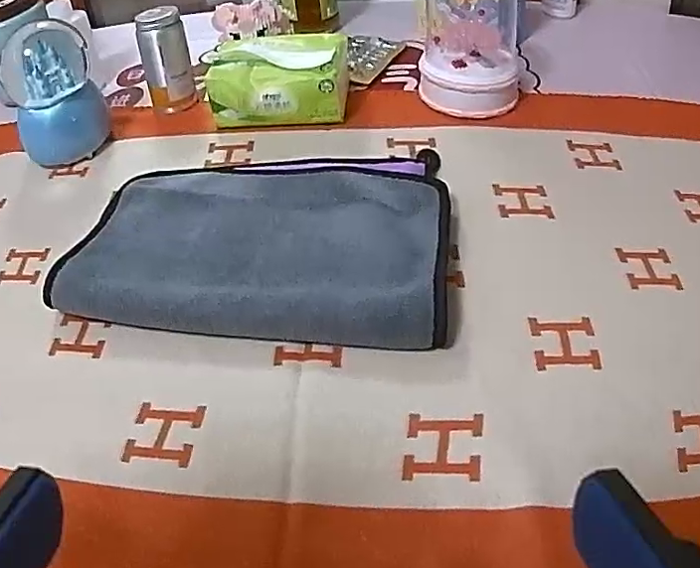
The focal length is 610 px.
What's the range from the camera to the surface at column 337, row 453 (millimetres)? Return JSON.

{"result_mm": 351}

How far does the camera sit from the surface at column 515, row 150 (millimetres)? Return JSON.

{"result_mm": 546}

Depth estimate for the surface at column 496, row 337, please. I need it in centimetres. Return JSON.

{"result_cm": 40.3}

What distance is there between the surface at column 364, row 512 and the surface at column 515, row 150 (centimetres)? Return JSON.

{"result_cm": 36.7}

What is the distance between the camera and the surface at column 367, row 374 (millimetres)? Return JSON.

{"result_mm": 388}

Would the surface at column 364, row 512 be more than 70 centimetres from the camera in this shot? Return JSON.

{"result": false}

